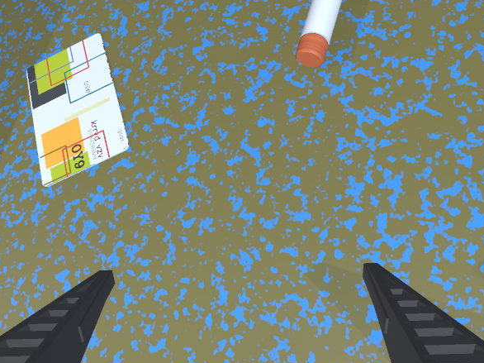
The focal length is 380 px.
> From where the fingers are now, what move reaches the marker near (321, 20)? Give all three directions.
right: 3.7 centimeters, up: 7.7 centimeters, forward: 9.5 centimeters
> From where the fingers are now, what move reaches the card near (75, 111)? Give all three directions.
left: 9.9 centimeters, up: 2.7 centimeters, forward: 11.4 centimeters
> From where the fingers are now, what move reaches pixel (297, 97)? Give all three directions.
right: 2.6 centimeters, up: 4.1 centimeters, forward: 8.6 centimeters
> From where the fingers are now, what move reaches pixel (157, 182)? Give all three directions.
left: 4.5 centimeters, up: 0.1 centimeters, forward: 7.3 centimeters
> From where the fingers are now, what move reaches pixel (429, 212)? Give all three directions.
right: 7.8 centimeters, up: 0.3 centimeters, forward: 3.5 centimeters
